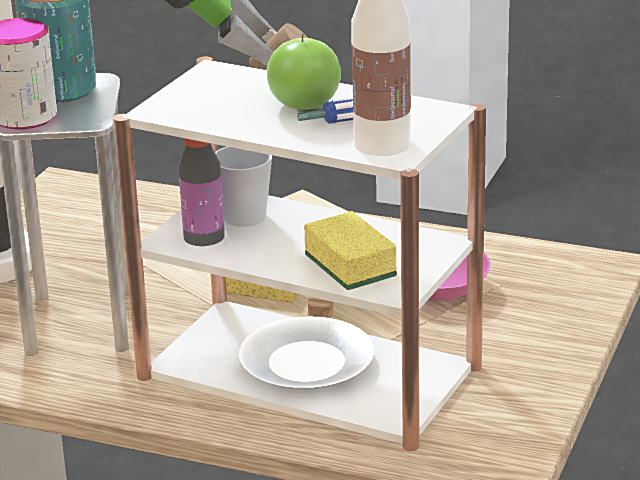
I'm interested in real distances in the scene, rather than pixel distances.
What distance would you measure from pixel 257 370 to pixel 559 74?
278.6 cm

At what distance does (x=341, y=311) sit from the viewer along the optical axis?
2.249 meters

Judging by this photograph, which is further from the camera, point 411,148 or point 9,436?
point 9,436

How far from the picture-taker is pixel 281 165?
4277mm

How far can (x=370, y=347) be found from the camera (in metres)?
2.117

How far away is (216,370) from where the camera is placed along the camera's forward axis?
2115mm

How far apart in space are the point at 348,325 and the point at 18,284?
1.305 feet

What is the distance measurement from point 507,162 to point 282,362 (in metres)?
2.218

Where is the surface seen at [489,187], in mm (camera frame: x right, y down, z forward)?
(392, -121, 4142)

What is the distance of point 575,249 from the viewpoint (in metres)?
2.378

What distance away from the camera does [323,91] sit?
1939 millimetres

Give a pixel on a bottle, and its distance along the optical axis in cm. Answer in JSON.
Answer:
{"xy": [201, 194], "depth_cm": 201.3}

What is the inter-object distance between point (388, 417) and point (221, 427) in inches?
7.46

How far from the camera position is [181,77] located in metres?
2.064

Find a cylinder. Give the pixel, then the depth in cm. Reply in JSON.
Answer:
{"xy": [320, 308], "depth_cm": 222.1}

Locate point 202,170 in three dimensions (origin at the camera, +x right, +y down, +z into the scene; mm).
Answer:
(-131, -78, 2001)

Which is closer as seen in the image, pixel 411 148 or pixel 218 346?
pixel 411 148

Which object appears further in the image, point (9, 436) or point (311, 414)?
point (9, 436)

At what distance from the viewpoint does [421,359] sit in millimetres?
2123
